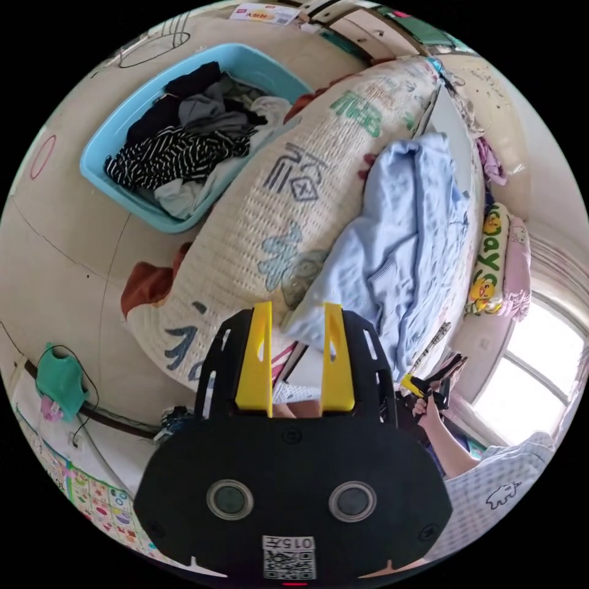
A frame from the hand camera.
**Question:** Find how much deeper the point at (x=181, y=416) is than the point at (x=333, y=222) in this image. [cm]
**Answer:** 43.6 centimetres

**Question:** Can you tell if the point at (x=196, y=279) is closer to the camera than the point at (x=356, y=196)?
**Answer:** Yes

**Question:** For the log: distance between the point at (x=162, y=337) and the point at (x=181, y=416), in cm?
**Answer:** 82.8 centimetres

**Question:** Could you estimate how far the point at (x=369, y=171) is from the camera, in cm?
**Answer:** 18.7 centimetres

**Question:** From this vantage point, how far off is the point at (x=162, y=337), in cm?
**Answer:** 15.6 centimetres

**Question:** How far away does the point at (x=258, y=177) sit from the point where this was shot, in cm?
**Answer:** 15.0 centimetres

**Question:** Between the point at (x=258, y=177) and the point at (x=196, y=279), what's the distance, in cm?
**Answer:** 12.4 centimetres

